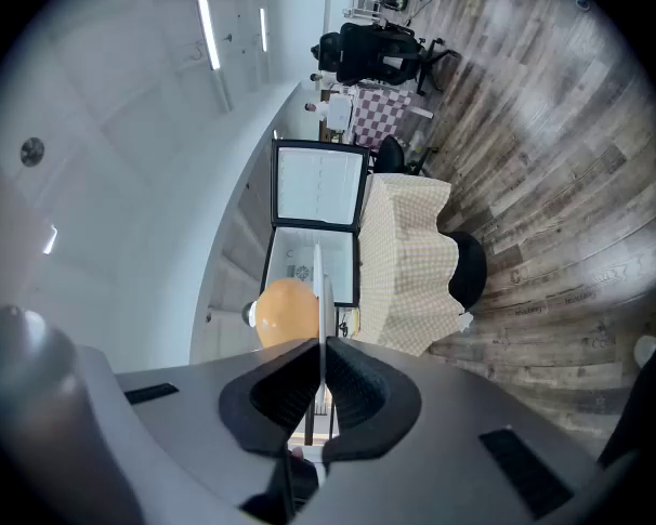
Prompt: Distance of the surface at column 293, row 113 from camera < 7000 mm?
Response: Yep

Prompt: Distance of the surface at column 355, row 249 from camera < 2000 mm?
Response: Yep

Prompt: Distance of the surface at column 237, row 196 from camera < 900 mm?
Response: Nope

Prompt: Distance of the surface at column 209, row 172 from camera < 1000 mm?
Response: Nope

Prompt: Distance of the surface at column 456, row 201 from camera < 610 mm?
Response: Nope

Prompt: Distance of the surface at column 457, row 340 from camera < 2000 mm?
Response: Yep

